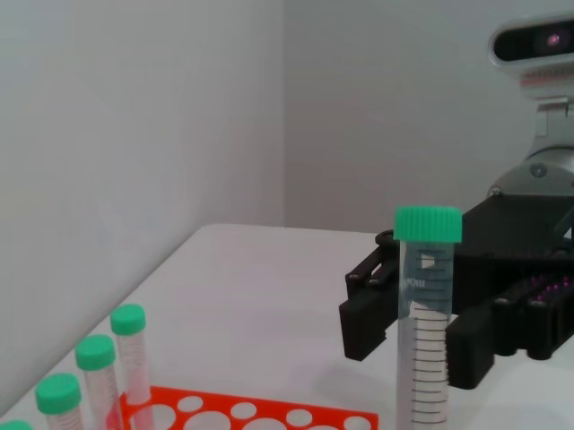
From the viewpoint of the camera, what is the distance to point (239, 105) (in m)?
0.917

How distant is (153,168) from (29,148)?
0.672 ft

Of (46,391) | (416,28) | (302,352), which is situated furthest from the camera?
(416,28)

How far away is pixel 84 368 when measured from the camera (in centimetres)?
30.9

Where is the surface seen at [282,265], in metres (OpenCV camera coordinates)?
(0.002, 0.058, 0.657)

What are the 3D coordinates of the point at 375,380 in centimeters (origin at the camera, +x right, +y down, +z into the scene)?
(7.8, 13.5, 45.5)

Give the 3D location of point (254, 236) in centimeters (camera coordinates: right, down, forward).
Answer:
(-3.6, 2.5, 73.8)

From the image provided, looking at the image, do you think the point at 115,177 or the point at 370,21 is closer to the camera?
the point at 115,177

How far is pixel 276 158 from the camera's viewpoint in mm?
1150

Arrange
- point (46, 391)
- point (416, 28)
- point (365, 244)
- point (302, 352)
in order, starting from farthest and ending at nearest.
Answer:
point (416, 28), point (365, 244), point (302, 352), point (46, 391)

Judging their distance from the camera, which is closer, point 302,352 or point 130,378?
point 130,378

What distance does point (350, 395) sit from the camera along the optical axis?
43.7cm

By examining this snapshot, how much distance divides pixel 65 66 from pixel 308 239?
36.9 cm

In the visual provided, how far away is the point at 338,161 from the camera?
1.201 meters

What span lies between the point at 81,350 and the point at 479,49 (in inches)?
39.25

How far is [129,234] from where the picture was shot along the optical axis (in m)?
0.607

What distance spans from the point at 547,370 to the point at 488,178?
0.750 metres

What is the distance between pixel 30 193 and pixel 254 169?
584 millimetres

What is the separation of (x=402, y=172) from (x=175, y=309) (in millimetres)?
747

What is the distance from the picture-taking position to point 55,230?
49.1 cm

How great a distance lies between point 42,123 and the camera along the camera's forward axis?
1.531 ft

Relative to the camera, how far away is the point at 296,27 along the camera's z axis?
44.17 inches

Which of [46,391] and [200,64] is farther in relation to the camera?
[200,64]
